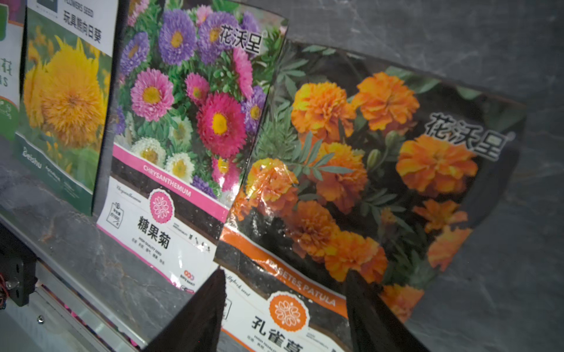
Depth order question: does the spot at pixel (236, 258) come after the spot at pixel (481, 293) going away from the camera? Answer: Yes.
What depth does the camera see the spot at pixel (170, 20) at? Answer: 0.122 m.
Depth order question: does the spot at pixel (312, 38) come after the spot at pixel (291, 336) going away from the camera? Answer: No.
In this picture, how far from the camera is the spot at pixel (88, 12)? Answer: 0.142 m.
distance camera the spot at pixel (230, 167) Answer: 0.121 m.
